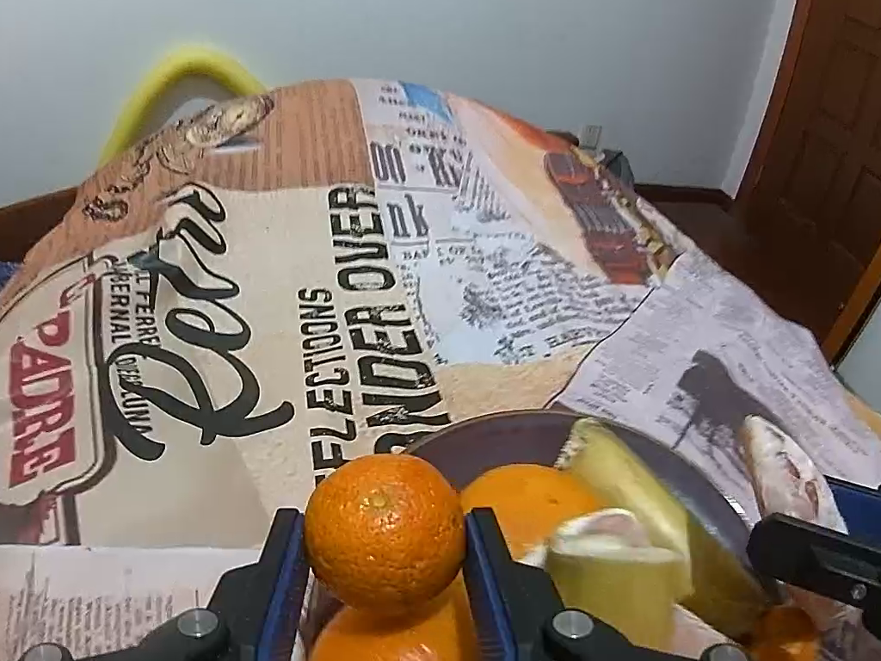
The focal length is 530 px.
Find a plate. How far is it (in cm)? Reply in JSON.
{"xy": [473, 441], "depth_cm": 21.7}
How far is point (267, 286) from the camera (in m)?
0.35
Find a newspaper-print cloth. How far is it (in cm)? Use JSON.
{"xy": [214, 316], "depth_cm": 32.4}
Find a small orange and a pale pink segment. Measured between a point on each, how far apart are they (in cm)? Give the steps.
Small orange: at (385, 530), depth ≈ 10.2 cm
Pale pink segment: at (603, 528), depth ≈ 13.4 cm
Difference across the image ≈ 6.0 cm
Depth difference = 13.4 - 10.2 = 3.2 cm
Straight-line distance = √(difference across the image² + depth difference²) = √(6.0² + 3.2²) = 6.8 cm
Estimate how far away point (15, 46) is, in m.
0.82
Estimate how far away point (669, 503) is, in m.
0.18
